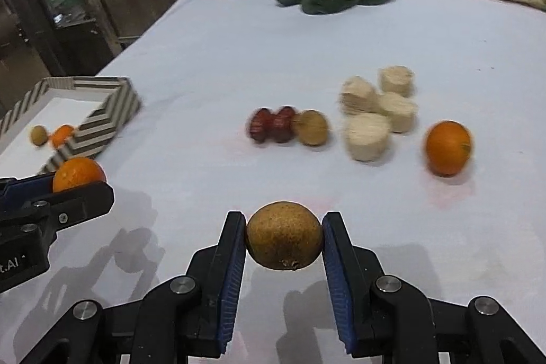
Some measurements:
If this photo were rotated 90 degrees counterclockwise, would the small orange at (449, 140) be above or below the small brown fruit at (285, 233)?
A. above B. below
A

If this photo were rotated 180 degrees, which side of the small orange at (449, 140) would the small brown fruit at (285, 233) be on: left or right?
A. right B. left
A

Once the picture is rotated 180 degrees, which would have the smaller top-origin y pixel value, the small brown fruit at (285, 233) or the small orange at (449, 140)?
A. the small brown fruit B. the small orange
A

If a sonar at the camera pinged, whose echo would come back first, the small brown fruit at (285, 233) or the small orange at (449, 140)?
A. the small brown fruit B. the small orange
A

